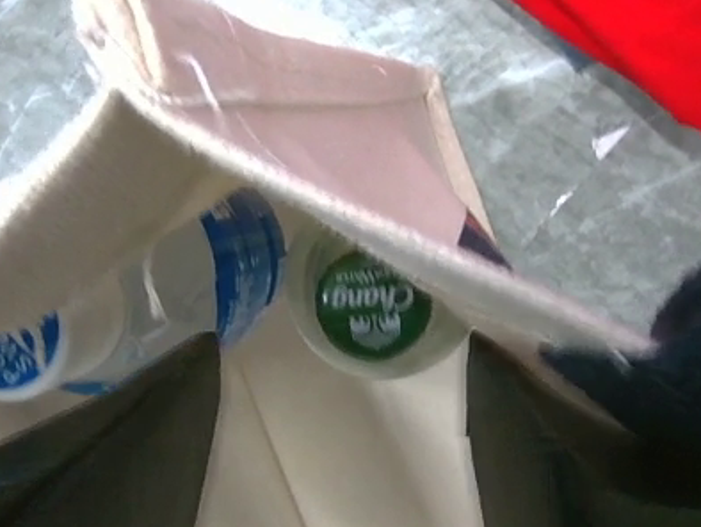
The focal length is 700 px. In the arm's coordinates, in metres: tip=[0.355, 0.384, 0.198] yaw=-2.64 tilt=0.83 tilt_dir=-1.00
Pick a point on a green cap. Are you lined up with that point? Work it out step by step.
Green cap: at (372, 312)
Spot straight below the gripper: (352, 333)
Offset right in the image ≈ 0.005 m
Offset up in the image ≈ 0.005 m
Image right, in the arm's axes = (cos(yaw), sin(yaw)) = (cos(-2.64), sin(-2.64)) = (-0.877, -0.481)
Image up, in the arm's axes = (-sin(yaw), cos(yaw)) = (0.481, -0.877)
Move = offset right * image right + offset up * image up = 0.005 * (-0.877, -0.481) + 0.005 * (0.481, -0.877) = (-0.002, -0.007) m
New position = tip + move = (0.355, 0.384) + (-0.002, -0.007) = (0.353, 0.377) m
Distance to move = sqrt((-0.002)^2 + (-0.007)^2) = 0.007 m
Lined up (within 0.02 m)? 0.007 < 0.02, so yes
